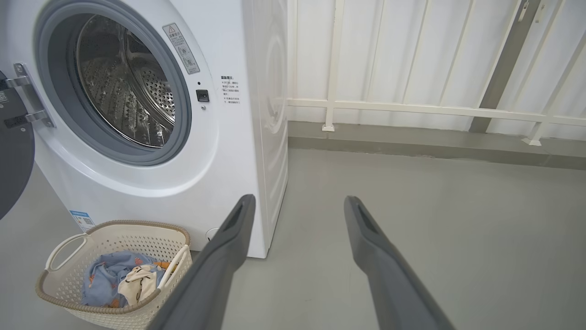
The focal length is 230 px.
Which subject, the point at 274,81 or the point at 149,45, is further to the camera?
the point at 274,81

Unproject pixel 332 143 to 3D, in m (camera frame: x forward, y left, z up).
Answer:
(1.180, -0.214, 0.108)

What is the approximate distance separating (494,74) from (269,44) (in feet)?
3.783

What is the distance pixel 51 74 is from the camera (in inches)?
16.32

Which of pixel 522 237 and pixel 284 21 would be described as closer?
pixel 284 21

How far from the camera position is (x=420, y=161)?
1092 mm

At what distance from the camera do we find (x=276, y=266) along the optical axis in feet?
1.960

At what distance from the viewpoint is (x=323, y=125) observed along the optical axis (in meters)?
1.225

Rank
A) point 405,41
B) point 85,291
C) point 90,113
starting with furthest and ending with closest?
1. point 405,41
2. point 90,113
3. point 85,291

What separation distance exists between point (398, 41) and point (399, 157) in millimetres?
531

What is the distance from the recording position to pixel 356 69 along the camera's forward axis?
1.093 meters

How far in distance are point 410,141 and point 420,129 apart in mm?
182

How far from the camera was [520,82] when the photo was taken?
40.59 inches

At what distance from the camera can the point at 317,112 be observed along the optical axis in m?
1.254

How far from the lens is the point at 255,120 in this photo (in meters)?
0.413

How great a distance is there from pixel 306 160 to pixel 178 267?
2.462 ft

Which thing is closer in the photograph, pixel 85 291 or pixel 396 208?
pixel 85 291

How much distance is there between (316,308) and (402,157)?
868 mm

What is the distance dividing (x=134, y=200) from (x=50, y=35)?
35.9 centimetres

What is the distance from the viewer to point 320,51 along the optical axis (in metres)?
1.059

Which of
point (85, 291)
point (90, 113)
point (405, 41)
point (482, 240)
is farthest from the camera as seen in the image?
point (405, 41)

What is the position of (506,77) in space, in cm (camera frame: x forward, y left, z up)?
(101.8, -101.0, 40.8)

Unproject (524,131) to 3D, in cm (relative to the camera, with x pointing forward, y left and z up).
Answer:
(112.1, -121.0, 16.8)
